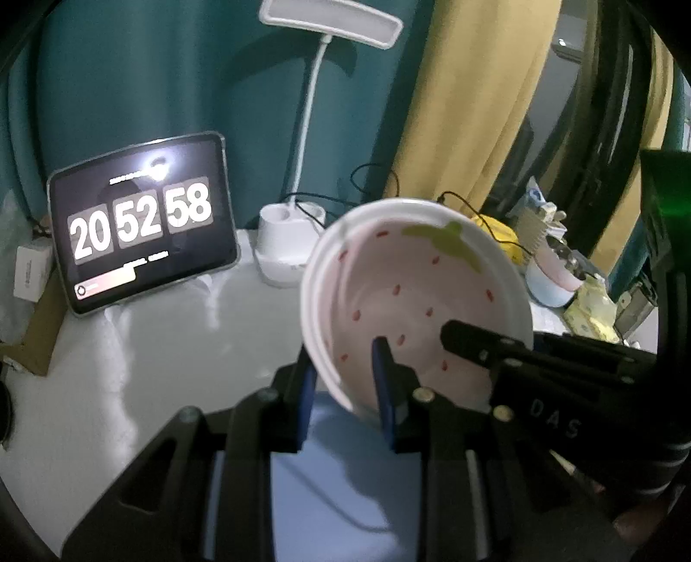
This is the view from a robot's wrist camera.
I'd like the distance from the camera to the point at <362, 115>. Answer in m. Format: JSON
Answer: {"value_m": 0.330}
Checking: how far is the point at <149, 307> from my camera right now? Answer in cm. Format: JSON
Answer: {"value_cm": 25.5}
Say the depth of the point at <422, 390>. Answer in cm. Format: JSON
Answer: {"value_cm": 7.8}
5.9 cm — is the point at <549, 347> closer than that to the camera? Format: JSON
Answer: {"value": false}
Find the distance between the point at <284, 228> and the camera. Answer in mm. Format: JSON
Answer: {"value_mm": 329}
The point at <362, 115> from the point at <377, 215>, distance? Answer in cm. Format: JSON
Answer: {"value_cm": 27.7}
